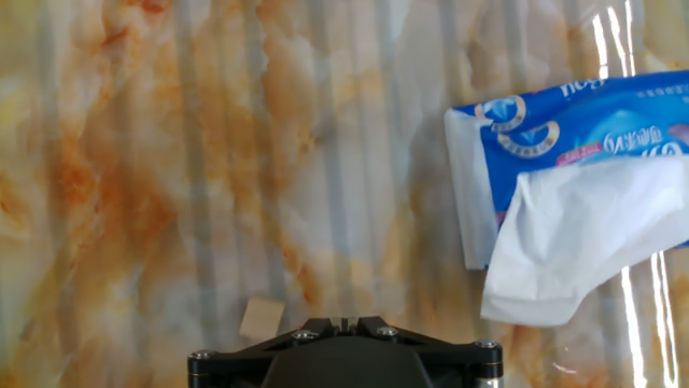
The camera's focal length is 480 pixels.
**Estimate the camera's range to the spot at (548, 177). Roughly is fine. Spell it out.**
twenty-five centimetres

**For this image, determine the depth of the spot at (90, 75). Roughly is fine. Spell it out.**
twenty-nine centimetres

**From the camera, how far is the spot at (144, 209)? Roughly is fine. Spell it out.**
twenty-eight centimetres

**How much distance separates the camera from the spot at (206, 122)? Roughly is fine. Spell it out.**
twenty-nine centimetres

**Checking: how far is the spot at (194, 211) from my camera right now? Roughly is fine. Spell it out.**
twenty-nine centimetres

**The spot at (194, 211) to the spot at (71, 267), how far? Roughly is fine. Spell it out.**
eight centimetres

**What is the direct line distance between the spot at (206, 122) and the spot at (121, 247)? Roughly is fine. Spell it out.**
nine centimetres

